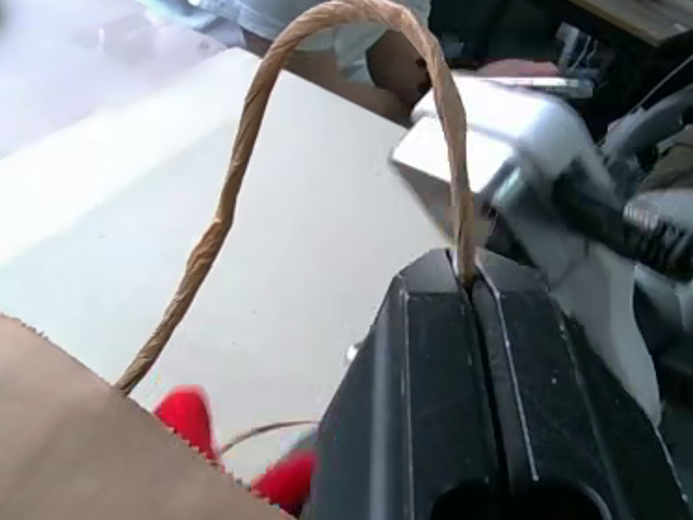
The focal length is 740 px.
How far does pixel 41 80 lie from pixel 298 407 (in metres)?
0.304

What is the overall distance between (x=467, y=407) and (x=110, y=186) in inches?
15.90

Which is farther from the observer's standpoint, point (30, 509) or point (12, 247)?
point (12, 247)

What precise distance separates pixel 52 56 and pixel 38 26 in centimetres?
4.7

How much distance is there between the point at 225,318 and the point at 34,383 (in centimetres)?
22.7

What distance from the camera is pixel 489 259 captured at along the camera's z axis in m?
0.087

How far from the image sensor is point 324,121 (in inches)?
25.41

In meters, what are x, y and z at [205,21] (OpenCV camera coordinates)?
(-0.148, -0.253, 0.776)

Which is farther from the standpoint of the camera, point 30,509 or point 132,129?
point 132,129

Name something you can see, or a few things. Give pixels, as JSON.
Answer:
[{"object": "looped handle", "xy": [251, 119]}]

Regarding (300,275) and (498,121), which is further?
(300,275)

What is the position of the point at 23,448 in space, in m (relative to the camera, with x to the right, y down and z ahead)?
(-0.061, 0.036, 0.143)

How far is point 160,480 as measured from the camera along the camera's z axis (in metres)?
0.142

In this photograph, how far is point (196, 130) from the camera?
52.1 centimetres

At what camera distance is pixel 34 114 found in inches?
18.45

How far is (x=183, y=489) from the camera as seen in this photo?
14.1cm

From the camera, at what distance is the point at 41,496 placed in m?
0.137

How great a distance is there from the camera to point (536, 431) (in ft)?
0.203
